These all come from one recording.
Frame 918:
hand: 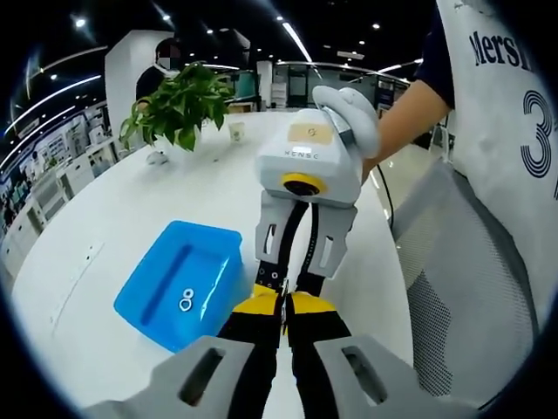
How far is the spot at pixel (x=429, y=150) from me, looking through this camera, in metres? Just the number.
3.69
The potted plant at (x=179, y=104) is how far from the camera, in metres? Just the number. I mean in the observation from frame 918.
0.37
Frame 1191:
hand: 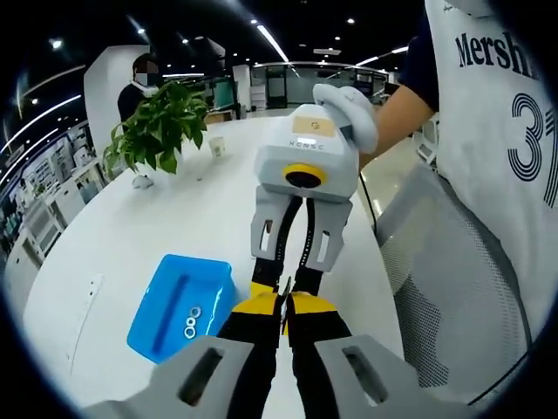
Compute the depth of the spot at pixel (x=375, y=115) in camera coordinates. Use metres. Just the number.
0.11
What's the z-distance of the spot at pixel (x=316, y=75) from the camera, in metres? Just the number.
4.65
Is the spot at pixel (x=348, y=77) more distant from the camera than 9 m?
no
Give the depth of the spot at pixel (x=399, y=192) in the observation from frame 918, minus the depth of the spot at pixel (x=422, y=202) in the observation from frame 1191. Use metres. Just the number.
1.64
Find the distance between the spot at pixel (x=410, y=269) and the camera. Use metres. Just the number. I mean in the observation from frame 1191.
0.24
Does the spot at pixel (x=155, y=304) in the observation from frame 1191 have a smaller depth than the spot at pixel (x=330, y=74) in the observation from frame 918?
yes
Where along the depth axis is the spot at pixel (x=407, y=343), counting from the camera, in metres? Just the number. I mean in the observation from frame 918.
0.14
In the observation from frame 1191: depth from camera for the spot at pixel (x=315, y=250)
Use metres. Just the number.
0.15
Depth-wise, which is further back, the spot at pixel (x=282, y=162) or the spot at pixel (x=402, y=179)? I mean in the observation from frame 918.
spot at pixel (x=402, y=179)
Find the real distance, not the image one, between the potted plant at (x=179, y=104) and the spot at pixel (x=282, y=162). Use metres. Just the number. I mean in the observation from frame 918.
0.45
